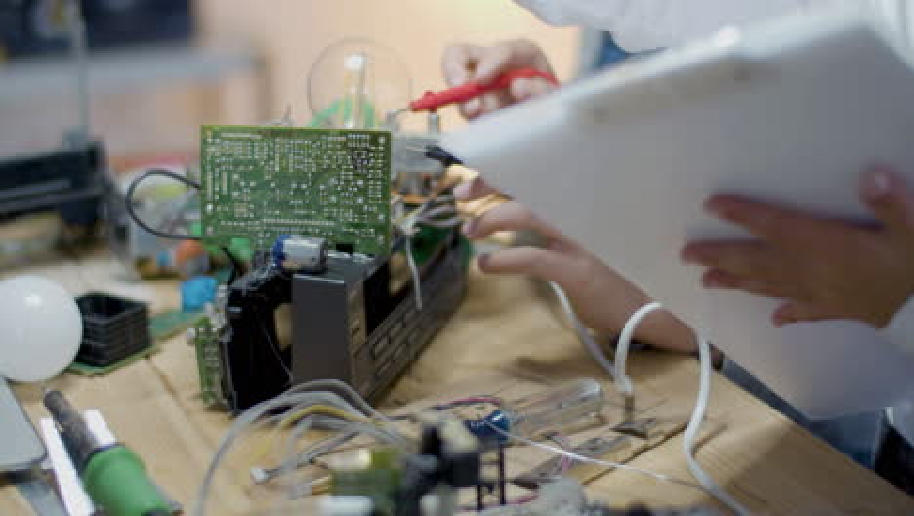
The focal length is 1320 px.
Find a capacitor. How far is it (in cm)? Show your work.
Pixel: (299, 253)
Edges: (274, 251), (325, 255)
Size in the image = sqrt((325 - 274)^2 + (255 - 251)^2) = 51 px
True size: about 3.2 cm
Depth = focal length * true size / size in the image = 1320 * 3.2 / 51 = 82.8 cm
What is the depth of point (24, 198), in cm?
107.4
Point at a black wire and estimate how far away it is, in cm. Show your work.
Pixel: (141, 221)
Edges: (147, 171), (172, 239)
Size in the image = sqrt((172 - 147)^2 + (239 - 171)^2) = 72 px
True size: about 5.2 cm
Depth = focal length * true size / size in the image = 1320 * 5.2 / 72 = 95.3 cm
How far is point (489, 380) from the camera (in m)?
0.88
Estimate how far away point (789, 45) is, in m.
0.62
